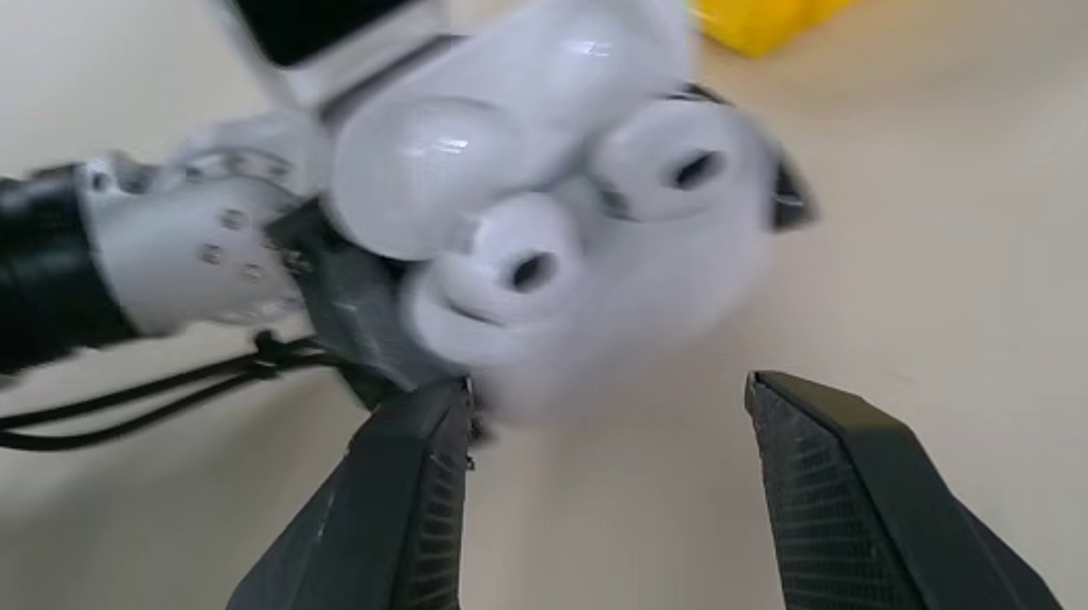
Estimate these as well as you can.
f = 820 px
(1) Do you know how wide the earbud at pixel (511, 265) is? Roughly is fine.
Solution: roughly 23 mm
